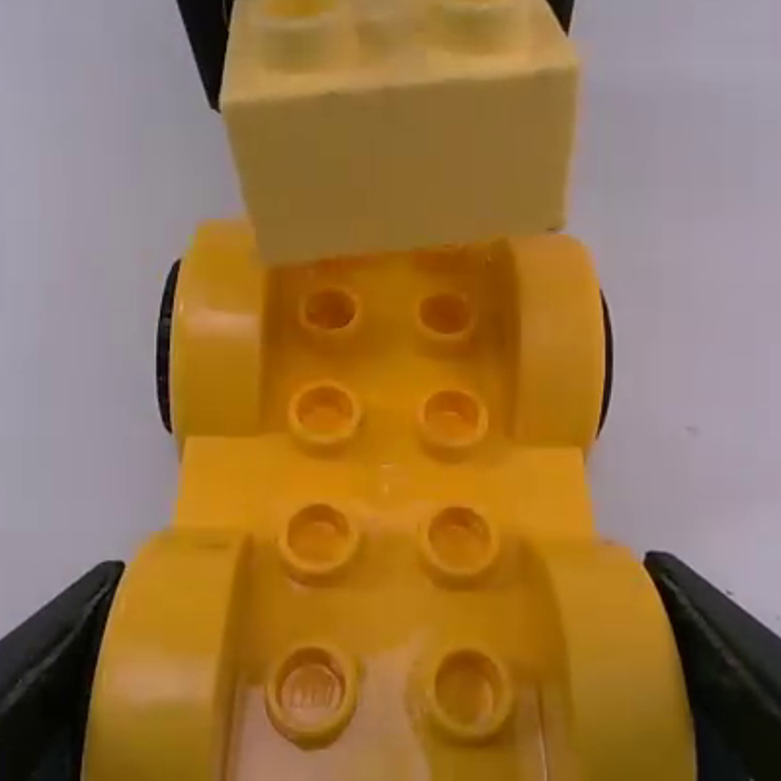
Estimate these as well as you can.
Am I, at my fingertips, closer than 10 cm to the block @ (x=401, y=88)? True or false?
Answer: true
